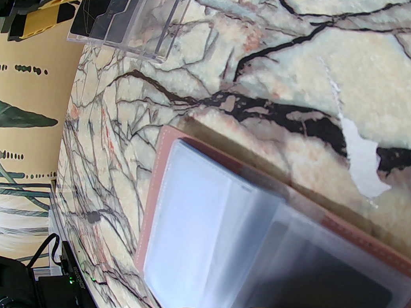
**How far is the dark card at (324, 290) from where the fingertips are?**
3.5 centimeters

